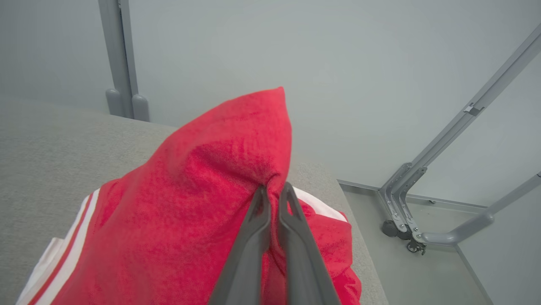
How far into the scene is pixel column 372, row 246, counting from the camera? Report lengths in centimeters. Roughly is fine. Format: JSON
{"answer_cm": 74}
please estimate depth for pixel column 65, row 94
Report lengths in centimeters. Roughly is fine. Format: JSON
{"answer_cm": 58}
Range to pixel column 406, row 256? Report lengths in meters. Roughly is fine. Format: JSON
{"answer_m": 0.75}
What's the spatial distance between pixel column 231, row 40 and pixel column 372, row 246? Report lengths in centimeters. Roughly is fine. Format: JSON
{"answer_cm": 78}
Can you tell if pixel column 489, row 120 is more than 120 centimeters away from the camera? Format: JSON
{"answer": false}
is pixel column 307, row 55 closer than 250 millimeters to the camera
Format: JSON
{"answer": false}
